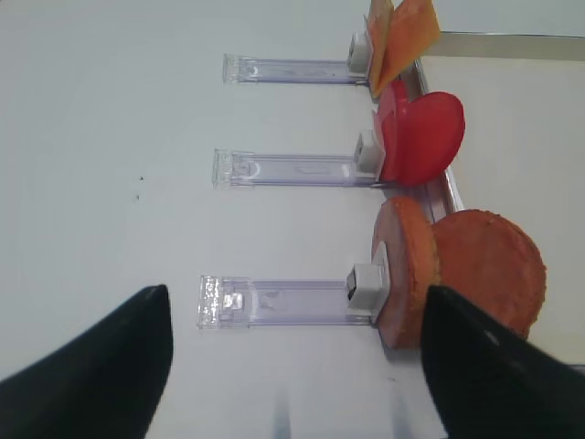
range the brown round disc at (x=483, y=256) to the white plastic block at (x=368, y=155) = 13.2 cm.
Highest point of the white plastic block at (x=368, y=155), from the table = 4.4 cm.
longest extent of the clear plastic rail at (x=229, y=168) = 13.0 cm.
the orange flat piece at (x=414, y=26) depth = 41.5 cm.
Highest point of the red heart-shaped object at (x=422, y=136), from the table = 7.7 cm.
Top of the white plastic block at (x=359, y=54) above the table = 4.5 cm.
